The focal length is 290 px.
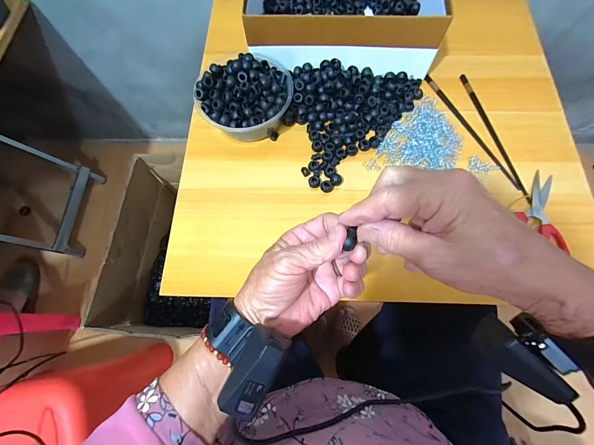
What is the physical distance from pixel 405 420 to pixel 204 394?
0.249 metres

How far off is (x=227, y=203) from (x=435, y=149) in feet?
1.037

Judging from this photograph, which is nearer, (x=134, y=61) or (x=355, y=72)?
(x=355, y=72)

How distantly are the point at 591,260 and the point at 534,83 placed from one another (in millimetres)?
293

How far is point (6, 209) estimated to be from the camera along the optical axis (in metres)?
1.034

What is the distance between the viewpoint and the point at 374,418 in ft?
1.076

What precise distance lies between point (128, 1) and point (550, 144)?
0.848 m

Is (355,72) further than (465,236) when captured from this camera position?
Yes

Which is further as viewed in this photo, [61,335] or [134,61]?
[61,335]

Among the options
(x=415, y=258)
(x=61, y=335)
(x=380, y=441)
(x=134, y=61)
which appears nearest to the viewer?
(x=415, y=258)

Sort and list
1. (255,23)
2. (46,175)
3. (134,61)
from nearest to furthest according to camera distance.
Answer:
(255,23)
(134,61)
(46,175)

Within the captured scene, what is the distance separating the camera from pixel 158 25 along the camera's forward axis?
2.176 ft

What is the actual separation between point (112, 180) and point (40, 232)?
11.77 inches

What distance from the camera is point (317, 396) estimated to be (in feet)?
1.228

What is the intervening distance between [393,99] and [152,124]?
84.9 cm

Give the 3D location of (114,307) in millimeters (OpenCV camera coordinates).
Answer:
(-437, 203, 696)

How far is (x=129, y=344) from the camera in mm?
928

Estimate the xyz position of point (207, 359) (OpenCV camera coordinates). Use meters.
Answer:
(-0.078, 0.118, 0.251)

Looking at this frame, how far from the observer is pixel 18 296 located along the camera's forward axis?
86.7 cm

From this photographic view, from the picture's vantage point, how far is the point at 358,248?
0.246 meters

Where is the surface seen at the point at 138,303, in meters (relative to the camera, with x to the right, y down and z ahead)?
(-0.430, 0.220, 0.787)

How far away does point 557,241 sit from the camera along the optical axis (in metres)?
0.391

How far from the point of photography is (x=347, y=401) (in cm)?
35.6
